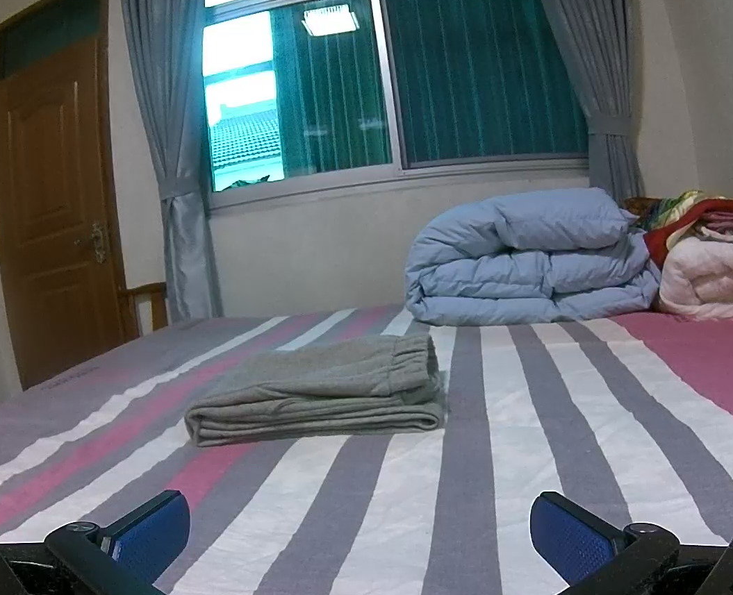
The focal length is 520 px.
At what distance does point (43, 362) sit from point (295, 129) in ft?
5.285

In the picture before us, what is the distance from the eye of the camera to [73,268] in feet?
6.816

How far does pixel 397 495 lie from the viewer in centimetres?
37.7

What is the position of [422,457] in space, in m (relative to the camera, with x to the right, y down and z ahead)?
(0.050, 0.141, 0.442)

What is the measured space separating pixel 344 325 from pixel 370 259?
0.798m

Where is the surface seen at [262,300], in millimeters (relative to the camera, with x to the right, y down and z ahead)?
(-412, 7, 2028)

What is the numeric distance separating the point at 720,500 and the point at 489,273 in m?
0.781

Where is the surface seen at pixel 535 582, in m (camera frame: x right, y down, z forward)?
(0.094, 0.154, 0.241)

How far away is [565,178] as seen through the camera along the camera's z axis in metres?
1.870

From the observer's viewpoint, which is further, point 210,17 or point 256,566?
point 210,17

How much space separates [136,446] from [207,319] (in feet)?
3.457

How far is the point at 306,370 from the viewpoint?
0.598 metres

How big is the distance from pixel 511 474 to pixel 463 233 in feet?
2.369

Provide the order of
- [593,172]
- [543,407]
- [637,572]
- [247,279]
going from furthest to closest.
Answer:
[247,279], [593,172], [543,407], [637,572]

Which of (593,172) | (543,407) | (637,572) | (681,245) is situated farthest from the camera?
(593,172)

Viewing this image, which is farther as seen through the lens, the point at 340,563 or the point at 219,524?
the point at 219,524

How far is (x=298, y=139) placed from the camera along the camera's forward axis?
6.614 feet

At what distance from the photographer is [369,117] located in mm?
1970

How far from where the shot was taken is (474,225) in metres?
1.034

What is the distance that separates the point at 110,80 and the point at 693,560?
8.073 ft

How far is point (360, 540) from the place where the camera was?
0.316 meters

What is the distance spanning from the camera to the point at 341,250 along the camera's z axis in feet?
6.510

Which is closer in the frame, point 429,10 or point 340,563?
point 340,563
